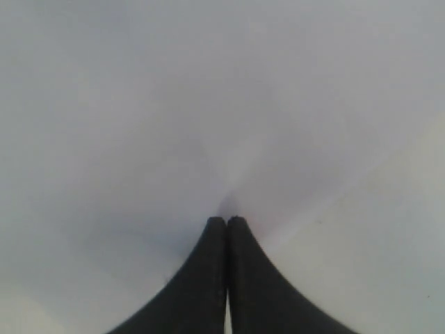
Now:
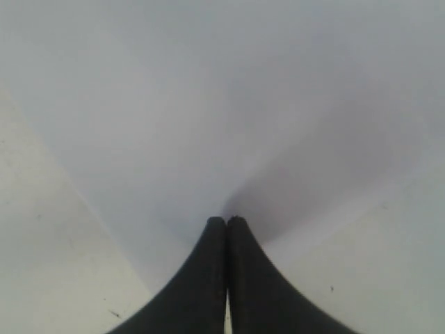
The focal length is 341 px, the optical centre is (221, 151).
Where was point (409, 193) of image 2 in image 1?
[341, 205]
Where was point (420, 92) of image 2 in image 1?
[342, 106]
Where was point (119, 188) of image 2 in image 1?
[29, 237]
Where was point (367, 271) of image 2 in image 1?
[307, 288]
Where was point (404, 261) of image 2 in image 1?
[342, 273]
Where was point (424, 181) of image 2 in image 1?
[354, 192]
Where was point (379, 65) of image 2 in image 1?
[301, 82]
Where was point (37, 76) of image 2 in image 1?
out of view
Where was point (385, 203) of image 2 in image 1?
[319, 218]
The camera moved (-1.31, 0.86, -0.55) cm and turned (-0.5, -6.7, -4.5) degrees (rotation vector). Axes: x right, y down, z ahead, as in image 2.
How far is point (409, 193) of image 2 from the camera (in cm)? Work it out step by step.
In image 1: (341, 205)
Lens distortion: small
Without the rotation = (341, 205) rotated by (0.5, 6.7, 4.5) degrees = (383, 216)
Parallax in x = 383 - 409 = -26 px
Pixels from centre = 383 - 221 = 162 px
Depth = (focal length * move right - pixels from centre * move ahead) / parallax = (341 * (-1.31) - 162 * (-0.55)) / (-26) = (-446.71 - (-89.1)) / (-26) = -357.61 / (-26) = 13.8 cm
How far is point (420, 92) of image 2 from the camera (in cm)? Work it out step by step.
In image 1: (342, 106)
Lens distortion: small
Without the rotation = (342, 106) rotated by (0.5, 6.7, 4.5) degrees = (393, 112)
Parallax in x = 393 - 420 = -27 px
Pixels from centre = 393 - 221 = 172 px
Depth = (focal length * move right - pixels from centre * move ahead) / parallax = (341 * (-1.31) - 172 * (-0.55)) / (-27) = (-446.71 - (-94.6)) / (-27) = -352.11 / (-27) = 13.0 cm
